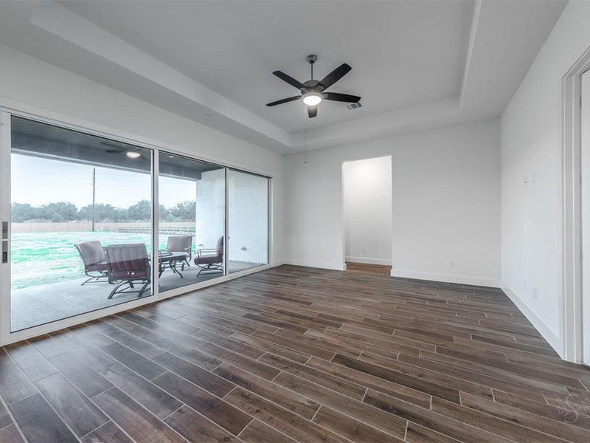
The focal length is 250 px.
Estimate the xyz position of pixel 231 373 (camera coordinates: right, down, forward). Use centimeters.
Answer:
(-50, 119, 195)

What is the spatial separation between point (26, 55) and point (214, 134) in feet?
8.24

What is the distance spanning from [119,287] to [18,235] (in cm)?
128

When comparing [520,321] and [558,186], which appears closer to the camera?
[558,186]

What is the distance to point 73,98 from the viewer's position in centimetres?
275

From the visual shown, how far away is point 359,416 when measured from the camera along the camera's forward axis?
1565mm

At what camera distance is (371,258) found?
7128mm

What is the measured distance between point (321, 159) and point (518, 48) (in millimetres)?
3921

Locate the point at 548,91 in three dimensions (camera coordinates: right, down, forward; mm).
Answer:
(2429, -1250, 2564)

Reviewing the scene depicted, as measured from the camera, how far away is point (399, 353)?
2311 mm

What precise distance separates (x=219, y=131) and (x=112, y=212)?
2418mm

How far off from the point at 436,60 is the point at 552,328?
3222 millimetres

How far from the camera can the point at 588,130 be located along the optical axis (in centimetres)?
212

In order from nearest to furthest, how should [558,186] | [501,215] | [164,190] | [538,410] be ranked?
[538,410], [558,186], [164,190], [501,215]

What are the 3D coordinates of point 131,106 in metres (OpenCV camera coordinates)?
(-2.25, -1.57, 3.33)

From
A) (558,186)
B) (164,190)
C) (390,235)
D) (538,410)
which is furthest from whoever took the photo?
(390,235)

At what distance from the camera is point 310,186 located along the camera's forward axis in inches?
253

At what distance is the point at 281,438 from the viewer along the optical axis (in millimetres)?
1387

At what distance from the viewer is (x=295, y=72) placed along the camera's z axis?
346 cm

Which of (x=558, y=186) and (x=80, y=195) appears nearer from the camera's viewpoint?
(x=558, y=186)

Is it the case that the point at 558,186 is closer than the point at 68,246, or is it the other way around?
the point at 558,186

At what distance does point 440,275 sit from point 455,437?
398cm

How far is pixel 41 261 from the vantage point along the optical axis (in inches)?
102
